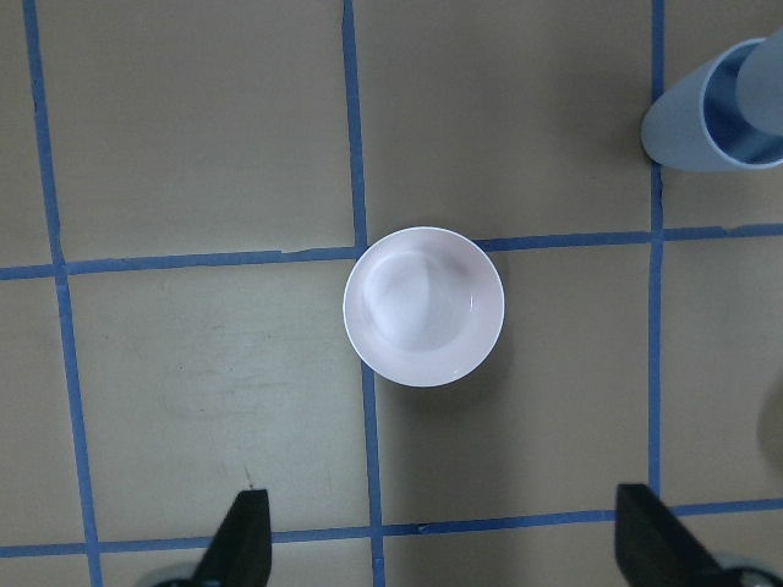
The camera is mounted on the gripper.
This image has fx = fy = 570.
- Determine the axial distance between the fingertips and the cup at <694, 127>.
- 8.5 inches
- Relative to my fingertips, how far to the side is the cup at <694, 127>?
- 7.0 inches to the right
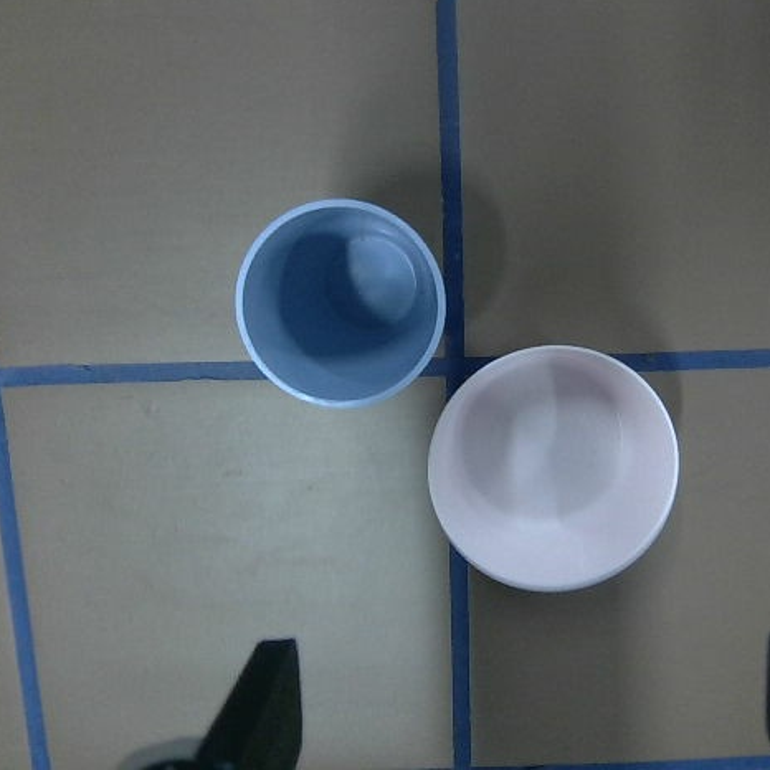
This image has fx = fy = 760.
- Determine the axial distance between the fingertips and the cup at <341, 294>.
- 9.2 inches
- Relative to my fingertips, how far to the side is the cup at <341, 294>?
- 3.0 inches to the left
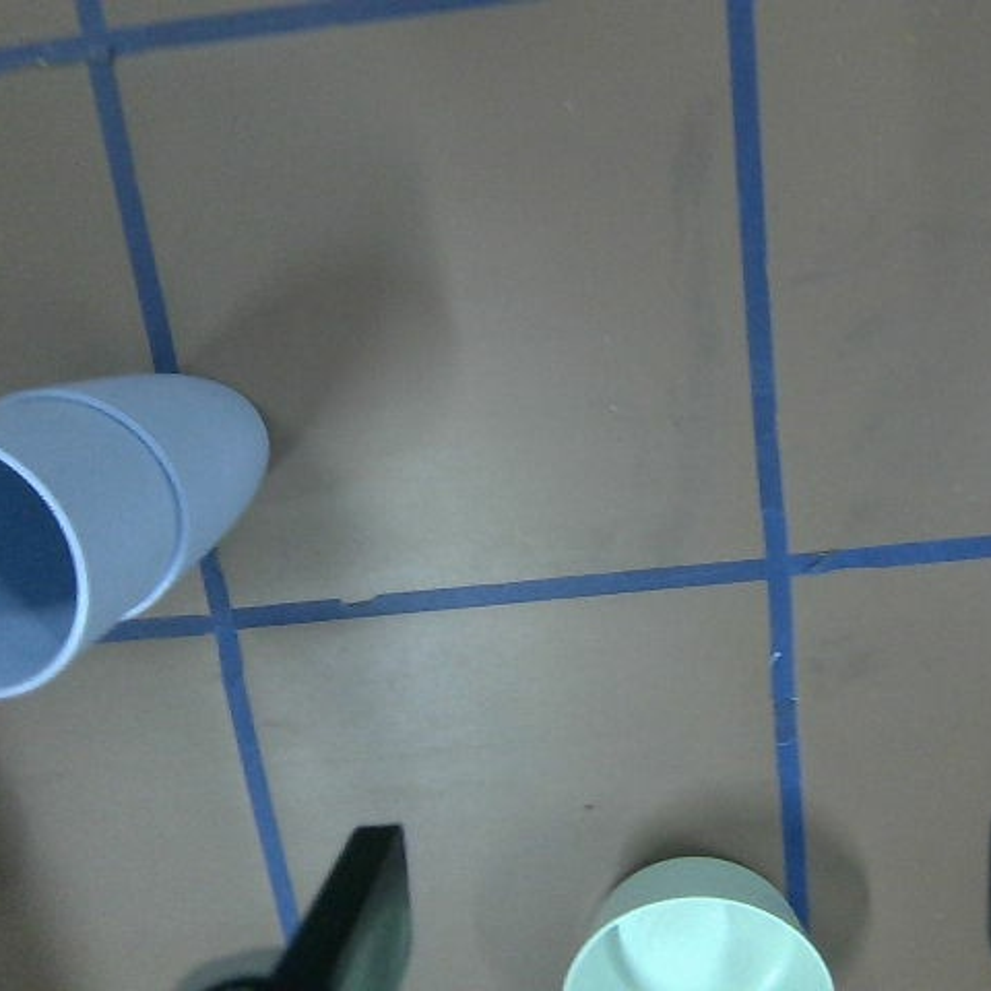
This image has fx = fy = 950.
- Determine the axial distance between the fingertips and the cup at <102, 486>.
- 4.8 inches
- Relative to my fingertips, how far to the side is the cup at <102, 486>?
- 6.4 inches to the left
